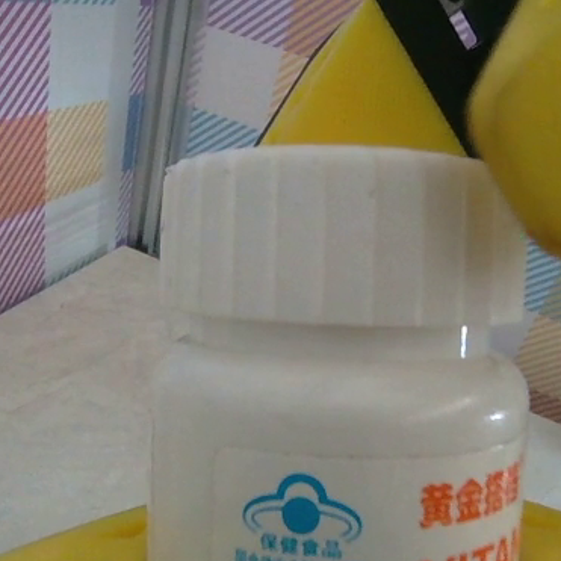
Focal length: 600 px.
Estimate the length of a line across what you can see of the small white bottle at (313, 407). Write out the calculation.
Real size ≈ 3.5 cm
Edge pixels: (155, 402), (528, 415)
Size in pixels = √((528 − 155)² + (415 − 402)²) = 373 px
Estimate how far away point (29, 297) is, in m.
0.583
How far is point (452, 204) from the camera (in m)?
0.049
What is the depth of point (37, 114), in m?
0.506
